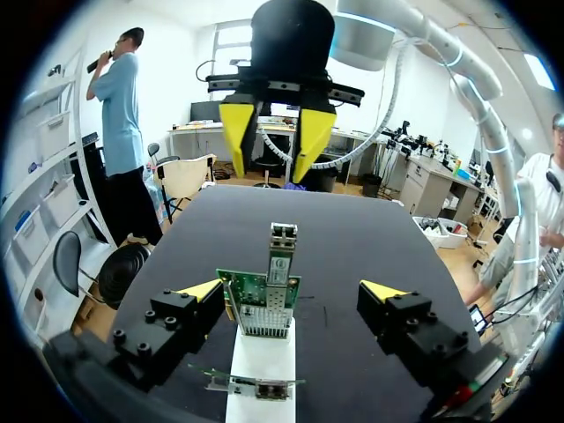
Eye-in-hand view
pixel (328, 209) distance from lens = 0.510 m
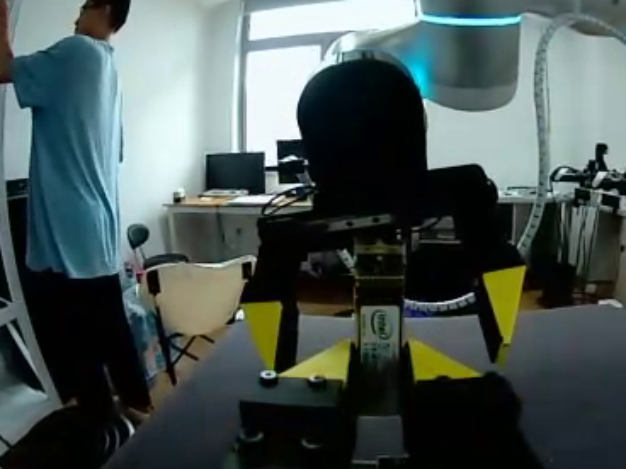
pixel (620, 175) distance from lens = 1.423 m
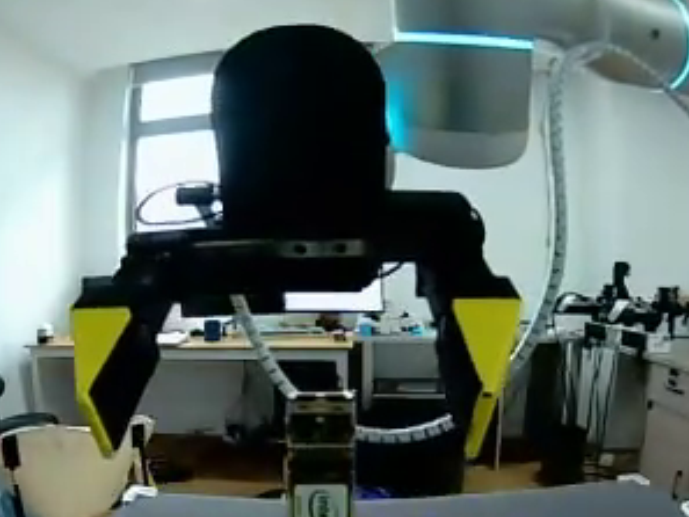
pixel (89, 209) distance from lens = 3.066 m
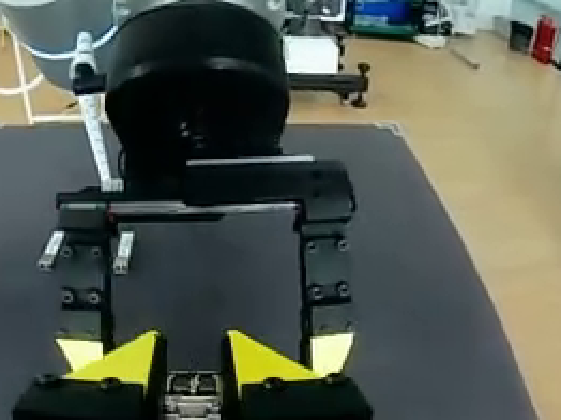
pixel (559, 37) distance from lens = 3.432 m
